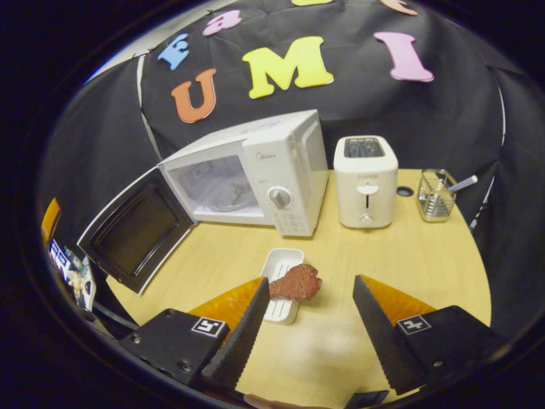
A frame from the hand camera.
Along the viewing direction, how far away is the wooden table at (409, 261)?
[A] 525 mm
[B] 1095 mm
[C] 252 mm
[C] 252 mm
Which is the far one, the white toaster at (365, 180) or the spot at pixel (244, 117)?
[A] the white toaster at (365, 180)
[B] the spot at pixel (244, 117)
[B] the spot at pixel (244, 117)
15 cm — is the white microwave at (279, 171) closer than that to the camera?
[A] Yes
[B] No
[B] No
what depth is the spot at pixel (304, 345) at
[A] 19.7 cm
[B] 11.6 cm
[A] 19.7 cm
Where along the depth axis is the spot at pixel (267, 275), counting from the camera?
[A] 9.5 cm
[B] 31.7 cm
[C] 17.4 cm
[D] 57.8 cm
[B] 31.7 cm
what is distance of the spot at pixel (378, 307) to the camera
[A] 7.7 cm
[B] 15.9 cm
[A] 7.7 cm
